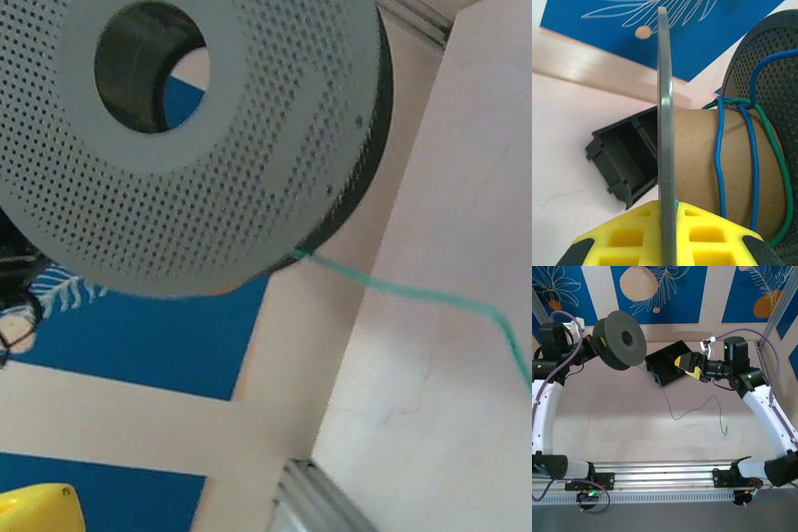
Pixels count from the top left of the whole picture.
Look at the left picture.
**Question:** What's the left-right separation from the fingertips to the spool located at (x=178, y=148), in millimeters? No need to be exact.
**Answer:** left 71

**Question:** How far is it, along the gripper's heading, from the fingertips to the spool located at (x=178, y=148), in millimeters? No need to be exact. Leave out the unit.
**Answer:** 166

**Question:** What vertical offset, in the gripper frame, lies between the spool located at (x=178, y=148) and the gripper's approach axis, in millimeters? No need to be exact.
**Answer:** up 37

